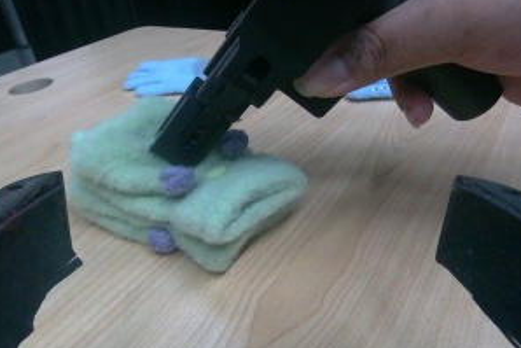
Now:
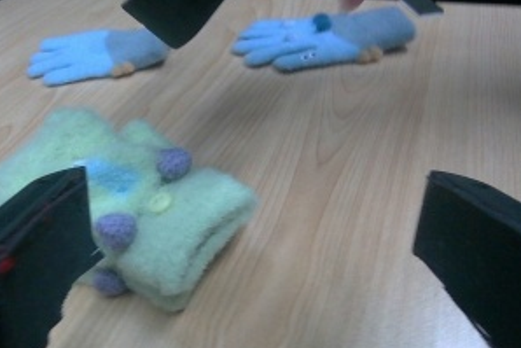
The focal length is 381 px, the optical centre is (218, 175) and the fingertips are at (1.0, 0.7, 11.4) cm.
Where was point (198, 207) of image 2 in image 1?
[248, 174]
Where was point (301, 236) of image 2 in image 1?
[348, 232]
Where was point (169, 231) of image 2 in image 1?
[219, 189]
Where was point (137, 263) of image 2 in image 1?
[187, 213]
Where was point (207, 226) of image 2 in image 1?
[254, 188]
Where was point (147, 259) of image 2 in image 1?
[196, 210]
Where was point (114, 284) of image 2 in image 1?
[165, 241]
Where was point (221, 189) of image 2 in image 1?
[271, 164]
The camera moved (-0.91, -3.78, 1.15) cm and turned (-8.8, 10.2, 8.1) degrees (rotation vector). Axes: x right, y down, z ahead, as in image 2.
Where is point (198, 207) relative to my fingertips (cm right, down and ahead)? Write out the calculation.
In image 1: (248, 174)
Lens distortion: small
Corrected for the turn = (248, 174) rotated by (8.8, -10.2, -8.1) degrees = (175, 116)
Parallax in y = 116 − 207 = -91 px
Pixels from centre = 116 − 175 = -59 px
Depth = (focal length × move down − pixels from centre × move ahead) / parallax = (381 × (-3.78) − (-59) × 1.15) / (-91) = (-1440.18 − (-67.85)) / (-91) = -1372.33 / (-91) = 15.1 cm
Right of the camera = (x − centre x) × depth / focal length = (198 − 218) × 15.1 / 381 = -0.8 cm
Down from the camera = (y − centre y) × depth / focal length = (207 − 175) × 15.1 / 381 = 1.3 cm
From the fingertips = (right, down, depth) − fingertips = (-0.8, 1.3, 15.1) − (1.0, 0.7, 11.4) = (-1.8, 0.6, 3.7) cm
Between the fingers? no
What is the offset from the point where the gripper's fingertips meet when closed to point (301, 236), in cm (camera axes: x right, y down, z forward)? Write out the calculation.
In image 1: (348, 232)
Lens distortion: small
Corrected for the turn = (348, 232) rotated by (8.8, -10.2, -8.1) degrees = (278, 159)
Parallax in y = 159 − 236 = -77 px
Pixels from centre = 159 − 175 = -16 px
Depth = (focal length × move down − pixels from centre × move ahead) / parallax = (381 × (-3.78) − (-16) × 1.15) / (-77) = (-1440.18 − (-18.4)) / (-77) = -1421.78 / (-77) = 18.5 cm
Right of the camera = (x − centre x) × depth / focal length = (301 − 218) × 18.5 / 381 = 4.0 cm
Down from the camera = (y − centre y) × depth / focal length = (236 − 175) × 18.5 / 381 = 3.0 cm
From the fingertips = (right, down, depth) − fingertips = (4.0, 3.0, 18.5) − (1.0, 0.7, 11.4) = (3.0, 2.3, 7.1) cm
Between the fingers? no
